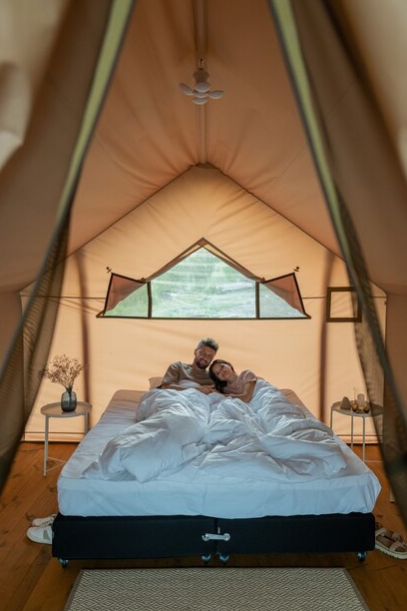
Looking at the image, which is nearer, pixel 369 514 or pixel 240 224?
pixel 369 514

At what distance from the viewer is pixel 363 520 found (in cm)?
255

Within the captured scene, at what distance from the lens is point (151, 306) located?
463 cm

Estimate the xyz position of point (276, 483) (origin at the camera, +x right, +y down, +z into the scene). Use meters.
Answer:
(0.35, 0.85, 2.53)

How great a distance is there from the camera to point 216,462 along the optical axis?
8.44 ft

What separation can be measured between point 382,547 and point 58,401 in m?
2.80

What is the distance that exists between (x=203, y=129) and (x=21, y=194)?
2701mm

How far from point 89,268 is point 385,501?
9.52 feet

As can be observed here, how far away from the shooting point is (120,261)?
4548 millimetres

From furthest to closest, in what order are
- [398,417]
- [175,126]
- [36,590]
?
[175,126] → [36,590] → [398,417]

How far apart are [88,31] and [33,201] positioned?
0.25 metres

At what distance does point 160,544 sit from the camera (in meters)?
2.53

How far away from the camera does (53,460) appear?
4.16 meters

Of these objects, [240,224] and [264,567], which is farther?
[240,224]

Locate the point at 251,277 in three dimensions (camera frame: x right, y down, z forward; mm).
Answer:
(419, -246, 4582)

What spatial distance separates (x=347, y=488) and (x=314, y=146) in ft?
6.96

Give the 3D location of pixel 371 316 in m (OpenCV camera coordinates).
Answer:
(0.25, 0.02, 0.79)

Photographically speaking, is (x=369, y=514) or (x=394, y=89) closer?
(x=394, y=89)

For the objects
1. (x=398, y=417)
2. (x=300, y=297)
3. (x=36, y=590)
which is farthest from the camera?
(x=300, y=297)

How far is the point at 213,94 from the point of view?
91.8 inches

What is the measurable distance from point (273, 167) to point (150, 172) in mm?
961

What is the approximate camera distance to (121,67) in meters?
1.86

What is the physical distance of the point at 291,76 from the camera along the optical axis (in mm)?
842
